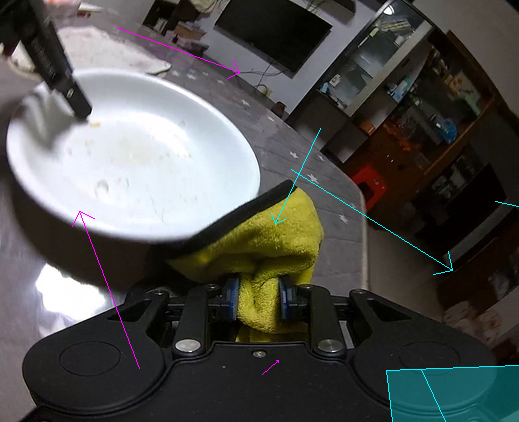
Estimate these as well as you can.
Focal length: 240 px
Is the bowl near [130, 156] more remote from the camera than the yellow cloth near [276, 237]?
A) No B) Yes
B) Yes
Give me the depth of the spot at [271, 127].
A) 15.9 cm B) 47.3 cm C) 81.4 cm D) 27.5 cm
B) 47.3 cm
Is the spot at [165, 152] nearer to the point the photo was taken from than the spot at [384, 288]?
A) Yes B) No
A) Yes
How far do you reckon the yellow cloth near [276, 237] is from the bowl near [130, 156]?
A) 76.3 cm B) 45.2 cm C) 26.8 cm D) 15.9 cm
D) 15.9 cm
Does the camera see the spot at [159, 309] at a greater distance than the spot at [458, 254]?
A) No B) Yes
A) No
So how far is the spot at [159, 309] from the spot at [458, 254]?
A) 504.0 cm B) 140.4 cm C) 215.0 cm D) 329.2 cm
A) 504.0 cm
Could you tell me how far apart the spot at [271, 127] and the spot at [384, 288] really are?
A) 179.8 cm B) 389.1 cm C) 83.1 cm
A) 179.8 cm
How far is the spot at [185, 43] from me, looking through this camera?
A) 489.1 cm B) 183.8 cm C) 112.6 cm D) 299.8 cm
B) 183.8 cm
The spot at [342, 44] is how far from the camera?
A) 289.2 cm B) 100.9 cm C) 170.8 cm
C) 170.8 cm
